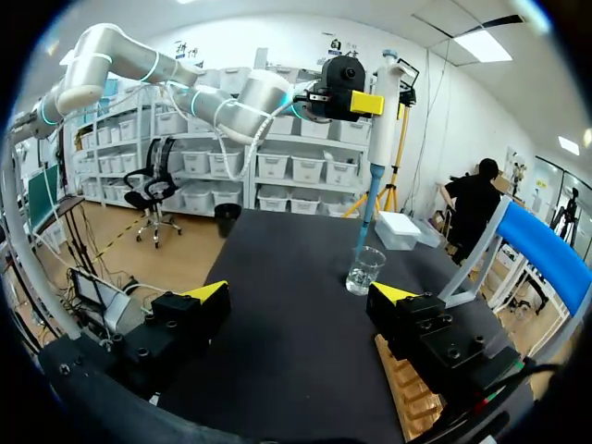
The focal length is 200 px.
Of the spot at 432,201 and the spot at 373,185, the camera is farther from the spot at 432,201.
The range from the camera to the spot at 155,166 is 1.5 metres.
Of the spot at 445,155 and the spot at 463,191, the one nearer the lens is the spot at 463,191.
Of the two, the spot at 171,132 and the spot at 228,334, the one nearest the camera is the spot at 228,334.
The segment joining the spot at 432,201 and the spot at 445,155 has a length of 0.7 metres.
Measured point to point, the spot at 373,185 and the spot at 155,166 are 2.0 metres apart.
